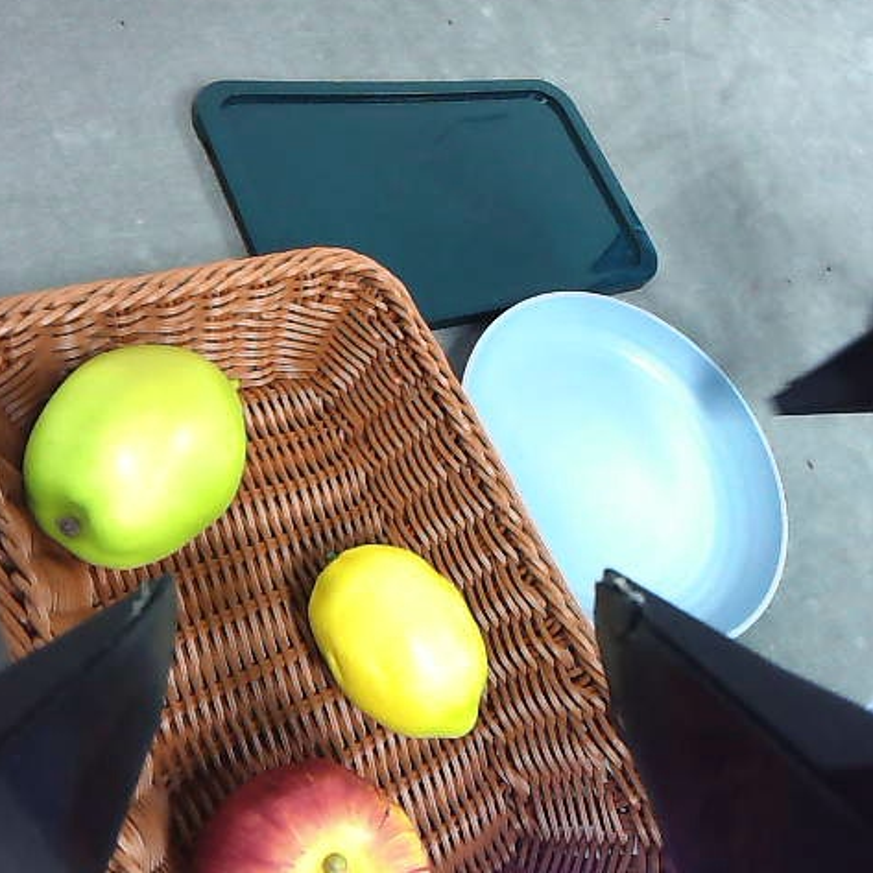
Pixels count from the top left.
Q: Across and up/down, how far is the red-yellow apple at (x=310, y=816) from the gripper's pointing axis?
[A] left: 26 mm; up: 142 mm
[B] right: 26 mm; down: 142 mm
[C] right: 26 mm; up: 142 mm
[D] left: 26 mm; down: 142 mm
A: [D]
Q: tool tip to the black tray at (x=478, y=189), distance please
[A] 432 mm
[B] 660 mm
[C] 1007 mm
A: [A]
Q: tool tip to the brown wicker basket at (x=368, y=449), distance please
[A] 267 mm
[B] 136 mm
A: [A]
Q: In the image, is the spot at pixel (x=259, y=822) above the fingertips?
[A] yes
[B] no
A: [B]
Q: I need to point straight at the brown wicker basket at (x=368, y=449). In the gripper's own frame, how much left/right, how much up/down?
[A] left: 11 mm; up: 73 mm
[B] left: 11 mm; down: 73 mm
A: [B]
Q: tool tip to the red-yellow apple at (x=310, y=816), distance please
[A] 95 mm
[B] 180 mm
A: [B]
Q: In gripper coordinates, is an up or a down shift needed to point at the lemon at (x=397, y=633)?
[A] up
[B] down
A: [B]
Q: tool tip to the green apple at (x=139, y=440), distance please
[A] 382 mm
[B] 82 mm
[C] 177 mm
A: [C]
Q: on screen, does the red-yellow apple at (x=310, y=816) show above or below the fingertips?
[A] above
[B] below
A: [B]
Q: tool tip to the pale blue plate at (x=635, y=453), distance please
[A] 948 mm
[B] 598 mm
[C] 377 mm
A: [C]
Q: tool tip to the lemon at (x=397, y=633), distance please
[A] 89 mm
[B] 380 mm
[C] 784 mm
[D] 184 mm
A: [D]
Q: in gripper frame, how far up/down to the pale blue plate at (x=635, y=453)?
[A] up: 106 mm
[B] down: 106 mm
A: [B]
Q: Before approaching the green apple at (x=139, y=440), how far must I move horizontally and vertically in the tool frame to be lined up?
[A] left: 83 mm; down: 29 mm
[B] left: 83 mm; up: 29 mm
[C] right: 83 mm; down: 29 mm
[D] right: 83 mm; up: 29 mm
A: [A]
